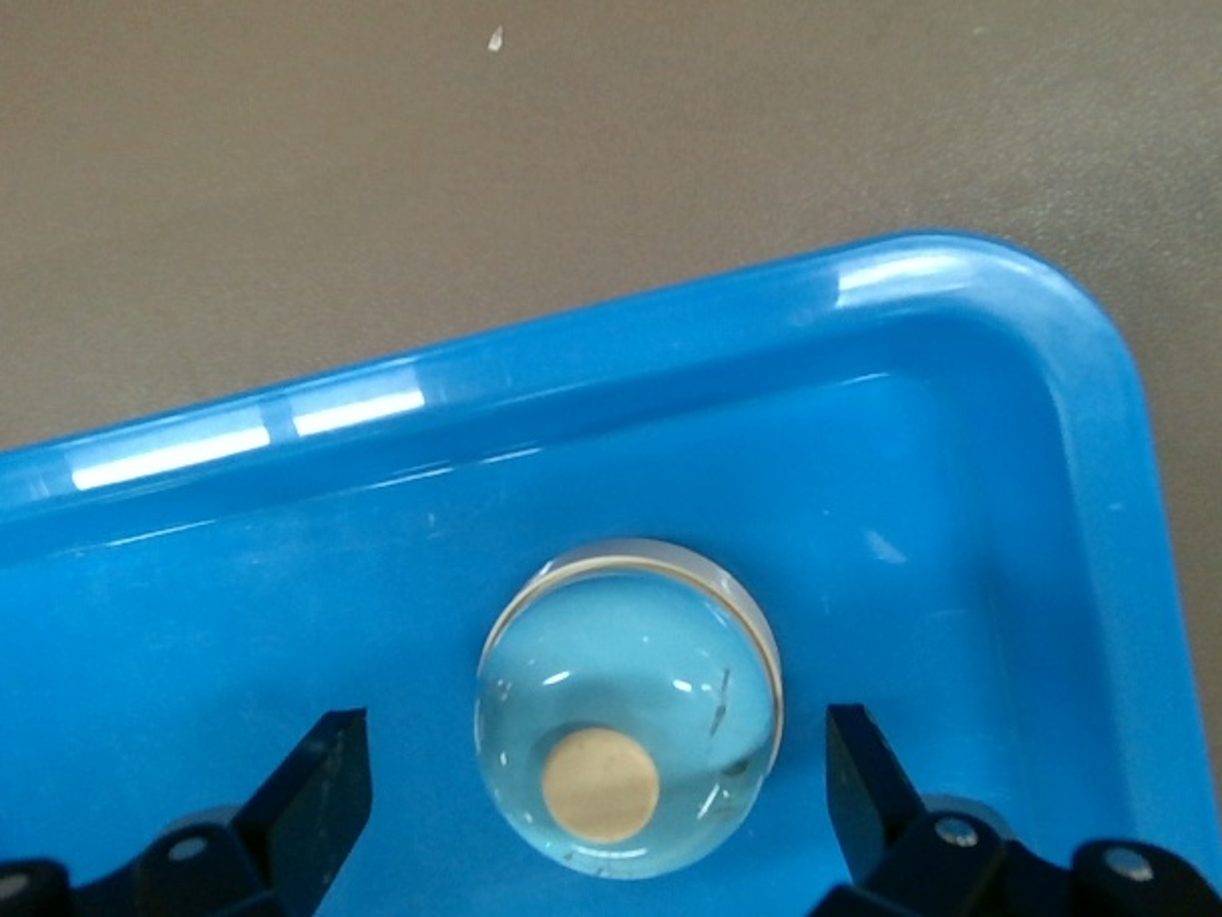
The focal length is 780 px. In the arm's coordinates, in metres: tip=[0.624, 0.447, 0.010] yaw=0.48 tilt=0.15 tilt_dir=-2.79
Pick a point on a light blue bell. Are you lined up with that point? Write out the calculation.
Light blue bell: at (628, 708)
Where the gripper would land: (596, 720)
Offset right in the picture ≈ 0.011 m
Offset up in the picture ≈ 0.015 m
Picture right, in the arm's axes = (cos(yaw), sin(yaw)) = (cos(0.48), sin(0.48)) = (0.887, 0.462)
Picture up, in the arm's axes = (-sin(yaw), cos(yaw)) = (-0.462, 0.887)
Move = offset right × picture right + offset up × picture up = 0.011 × (0.887, 0.462) + 0.015 × (-0.462, 0.887) = (0.003, 0.018) m
New position = tip + move = (0.624, 0.447) + (0.003, 0.018) = (0.627, 0.465) m
Length of the move = √(0.003² + 0.018²) = 0.018 m
Lined up (within 0.02 m)? 0.018 < 0.02, so yes
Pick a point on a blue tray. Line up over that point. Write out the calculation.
Blue tray: at (965, 475)
Where the gripper would land: (596, 720)
Offset right in the picture ≈ 0.075 m
Offset up in the picture ≈ 0.051 m
Picture right, in the arm's axes = (cos(yaw), sin(yaw)) = (cos(0.48), sin(0.48)) = (0.887, 0.462)
Picture up, in the arm's axes = (-sin(yaw), cos(yaw)) = (-0.462, 0.887)
Move = offset right × picture right + offset up × picture up = 0.075 × (0.887, 0.462) + 0.051 × (-0.462, 0.887) = (0.043, 0.080) m
New position = tip + move = (0.624, 0.447) + (0.043, 0.080) = (0.667, 0.527) m
Length of the move = √(0.043² + 0.080²) = 0.091 m
Lined up before moving (within 0.02 m)? 0.091 ≥ 0.02, so no
